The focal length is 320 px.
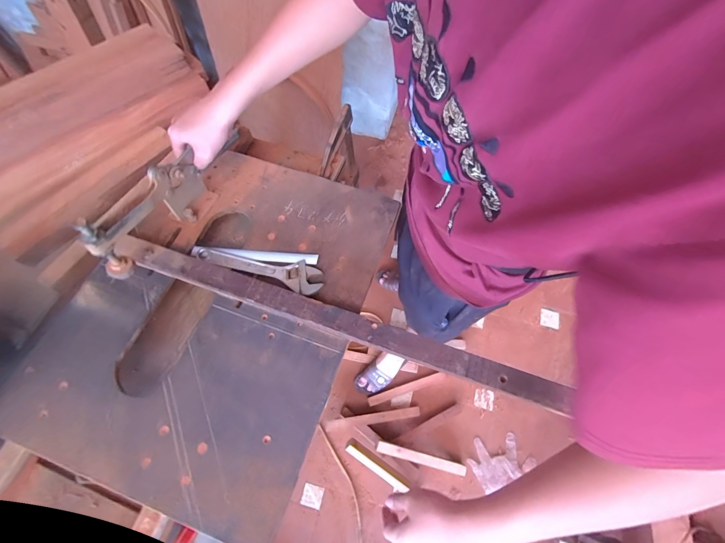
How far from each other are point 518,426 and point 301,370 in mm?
1090

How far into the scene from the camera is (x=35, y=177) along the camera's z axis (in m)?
0.570

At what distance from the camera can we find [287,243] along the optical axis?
1.642 feet

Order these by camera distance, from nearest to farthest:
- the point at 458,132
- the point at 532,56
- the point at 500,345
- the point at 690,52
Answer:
the point at 690,52
the point at 532,56
the point at 458,132
the point at 500,345

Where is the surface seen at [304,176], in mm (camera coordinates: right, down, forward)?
(-100, -165, 553)

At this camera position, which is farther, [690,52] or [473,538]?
[473,538]

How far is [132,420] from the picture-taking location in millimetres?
404

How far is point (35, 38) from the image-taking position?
5.025 ft

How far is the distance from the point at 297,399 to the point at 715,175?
416 millimetres

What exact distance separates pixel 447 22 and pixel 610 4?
10.3 cm

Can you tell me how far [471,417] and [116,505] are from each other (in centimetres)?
108.0

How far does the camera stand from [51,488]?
1.341 feet

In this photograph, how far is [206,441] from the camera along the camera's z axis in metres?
0.394

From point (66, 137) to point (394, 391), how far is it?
1145mm

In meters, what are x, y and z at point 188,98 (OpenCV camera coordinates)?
(-0.358, -0.356, 0.654)

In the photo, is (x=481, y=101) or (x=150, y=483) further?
(x=150, y=483)

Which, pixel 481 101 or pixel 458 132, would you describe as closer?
pixel 481 101

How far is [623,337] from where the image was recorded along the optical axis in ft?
0.507

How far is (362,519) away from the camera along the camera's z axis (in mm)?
1076

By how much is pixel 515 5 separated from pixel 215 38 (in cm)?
142.6

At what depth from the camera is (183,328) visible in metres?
0.499

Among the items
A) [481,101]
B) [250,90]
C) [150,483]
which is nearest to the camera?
[481,101]

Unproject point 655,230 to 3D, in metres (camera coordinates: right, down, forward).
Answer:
(0.115, -0.016, 0.125)
